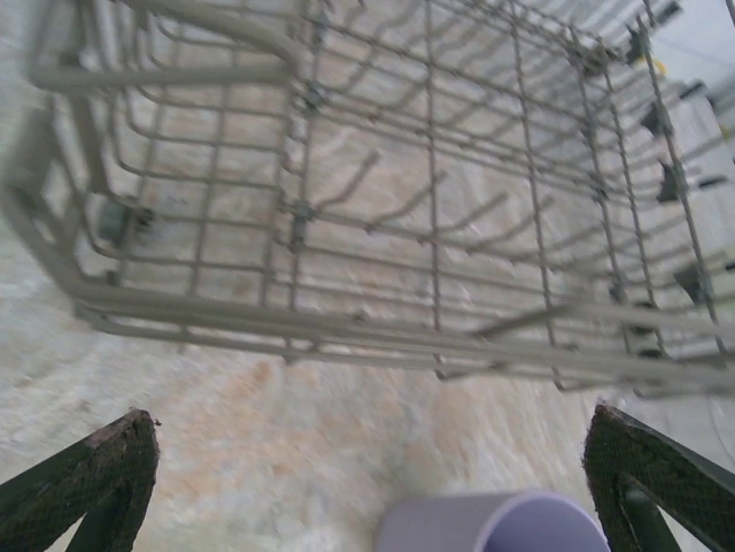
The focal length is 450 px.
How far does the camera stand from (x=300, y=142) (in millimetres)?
376

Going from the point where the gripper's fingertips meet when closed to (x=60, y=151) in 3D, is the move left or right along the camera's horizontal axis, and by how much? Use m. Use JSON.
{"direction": "left", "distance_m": 0.116}

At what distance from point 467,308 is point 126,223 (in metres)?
0.268

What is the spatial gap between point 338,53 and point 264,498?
14.86 inches

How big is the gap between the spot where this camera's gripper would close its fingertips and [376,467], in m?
0.236

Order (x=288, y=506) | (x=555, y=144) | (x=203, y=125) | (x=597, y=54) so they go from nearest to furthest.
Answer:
(x=288, y=506)
(x=203, y=125)
(x=555, y=144)
(x=597, y=54)

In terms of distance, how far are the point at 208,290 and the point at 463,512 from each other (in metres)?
0.207

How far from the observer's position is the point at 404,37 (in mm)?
472

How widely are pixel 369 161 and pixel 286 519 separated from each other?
0.285 metres

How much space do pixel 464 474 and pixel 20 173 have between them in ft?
1.052

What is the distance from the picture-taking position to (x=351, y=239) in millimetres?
365

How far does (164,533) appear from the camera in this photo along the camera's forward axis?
0.826 ft

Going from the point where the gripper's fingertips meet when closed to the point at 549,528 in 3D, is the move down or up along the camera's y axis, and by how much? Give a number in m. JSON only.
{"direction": "down", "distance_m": 0.096}

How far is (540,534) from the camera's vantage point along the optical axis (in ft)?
0.783

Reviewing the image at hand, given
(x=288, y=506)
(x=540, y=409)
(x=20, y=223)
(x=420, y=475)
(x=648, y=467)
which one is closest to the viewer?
(x=648, y=467)

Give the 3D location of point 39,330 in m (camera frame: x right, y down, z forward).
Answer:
(-0.192, 0.031, 0.261)

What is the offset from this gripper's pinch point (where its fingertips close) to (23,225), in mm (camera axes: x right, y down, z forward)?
(-112, -50, 48)

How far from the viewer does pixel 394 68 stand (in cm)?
45.0

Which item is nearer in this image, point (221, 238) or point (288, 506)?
point (288, 506)

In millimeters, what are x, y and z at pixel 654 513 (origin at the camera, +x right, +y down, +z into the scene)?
(53, 43, 82)

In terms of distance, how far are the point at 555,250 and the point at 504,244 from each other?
0.063 metres

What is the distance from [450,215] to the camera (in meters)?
0.415

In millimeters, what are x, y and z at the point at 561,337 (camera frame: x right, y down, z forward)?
(181, 55, 417)

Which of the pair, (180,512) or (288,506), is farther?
(288,506)

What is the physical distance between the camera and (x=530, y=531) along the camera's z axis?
245 mm

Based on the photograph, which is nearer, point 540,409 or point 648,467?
point 648,467

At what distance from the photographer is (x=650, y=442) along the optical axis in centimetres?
7.6
